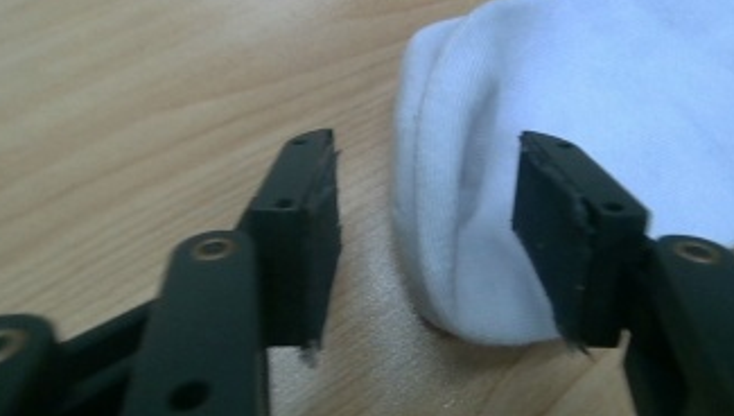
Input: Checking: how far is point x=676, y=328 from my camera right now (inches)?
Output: 2.3 in
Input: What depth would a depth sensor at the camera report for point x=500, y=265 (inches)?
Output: 4.0 in
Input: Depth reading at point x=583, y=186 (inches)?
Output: 3.1 in
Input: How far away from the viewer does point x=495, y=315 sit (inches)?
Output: 4.2 in
